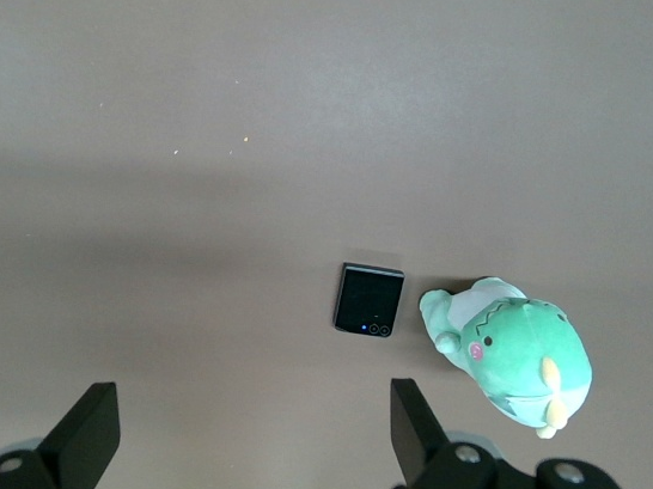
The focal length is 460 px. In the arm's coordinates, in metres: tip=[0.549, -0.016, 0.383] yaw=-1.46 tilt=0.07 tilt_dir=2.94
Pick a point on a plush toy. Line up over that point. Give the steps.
Plush toy: pixel (517, 344)
Spot straight below the gripper: (279, 212)
Gap right in the image: about 0.206 m
Gap up in the image: about -0.090 m
Image right, in the arm's axes = (cos(yaw), sin(yaw)) = (cos(-1.46), sin(-1.46)) = (0.111, -0.994)
Image up, in the arm's axes = (-sin(yaw), cos(yaw)) = (0.994, 0.111)
Move = gap right * image right + gap up * image up = 0.206 * (0.111, -0.994) + (-0.090) * (0.994, 0.111) = (-0.067, -0.215) m
Goal = tip + move = (0.549, -0.016) + (-0.067, -0.215) = (0.482, -0.231) m
Length of the move = sqrt((-0.067)^2 + (-0.215)^2) = 0.225 m
Already lined up (within 0.02 m)? 0.225 >= 0.02, so no
